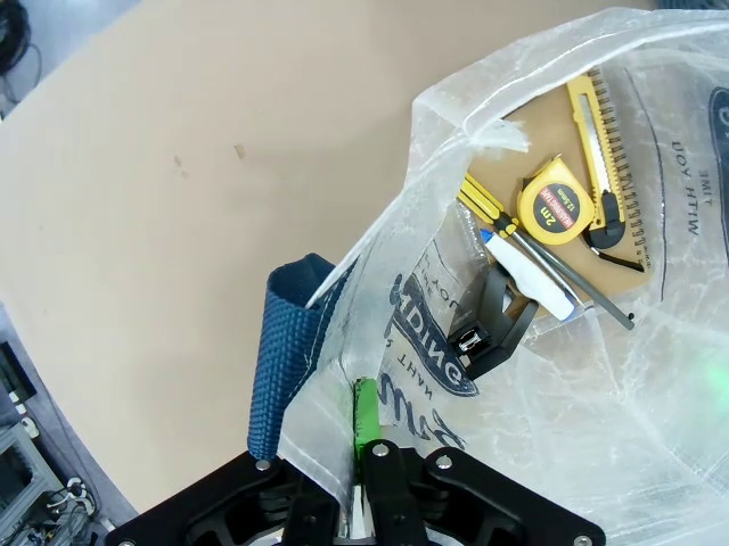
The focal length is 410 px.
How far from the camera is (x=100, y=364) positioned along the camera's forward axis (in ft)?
1.270

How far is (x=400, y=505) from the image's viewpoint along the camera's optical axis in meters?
0.082

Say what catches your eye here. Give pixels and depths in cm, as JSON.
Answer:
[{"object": "black binder clip", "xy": [490, 324], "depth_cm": 30.4}, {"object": "spiral notebook", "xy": [535, 137], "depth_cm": 30.9}, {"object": "yellow utility knife", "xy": [601, 148], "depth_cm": 29.1}, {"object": "white pen", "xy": [529, 274], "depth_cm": 30.9}, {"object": "yellow tape measure", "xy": [555, 201], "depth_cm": 30.2}]

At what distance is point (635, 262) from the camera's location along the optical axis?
329 mm

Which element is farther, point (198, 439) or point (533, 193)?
point (198, 439)

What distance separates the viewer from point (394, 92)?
314 millimetres

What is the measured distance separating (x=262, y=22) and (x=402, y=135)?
15.9 cm

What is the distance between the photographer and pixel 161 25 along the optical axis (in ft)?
0.980

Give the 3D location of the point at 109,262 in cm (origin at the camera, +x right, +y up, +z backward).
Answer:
(-25.3, 1.7, -35.8)

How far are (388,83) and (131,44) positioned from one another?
249mm

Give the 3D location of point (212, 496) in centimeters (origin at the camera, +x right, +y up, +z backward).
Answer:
(-3.6, -5.1, -8.4)

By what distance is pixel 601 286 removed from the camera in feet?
1.102

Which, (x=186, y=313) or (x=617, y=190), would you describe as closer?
(x=617, y=190)

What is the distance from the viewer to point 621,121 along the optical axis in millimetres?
296

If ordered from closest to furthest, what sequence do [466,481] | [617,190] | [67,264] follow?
[466,481] < [617,190] < [67,264]

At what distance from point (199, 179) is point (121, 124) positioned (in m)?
0.103

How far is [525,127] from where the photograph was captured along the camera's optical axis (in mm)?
307

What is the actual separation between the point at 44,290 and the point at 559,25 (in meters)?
0.590
